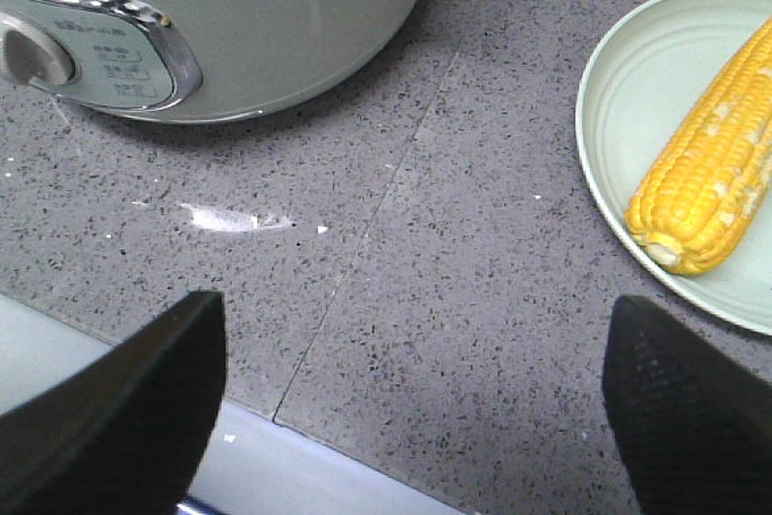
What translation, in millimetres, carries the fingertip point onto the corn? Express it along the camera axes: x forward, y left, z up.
(163, -115, 21)
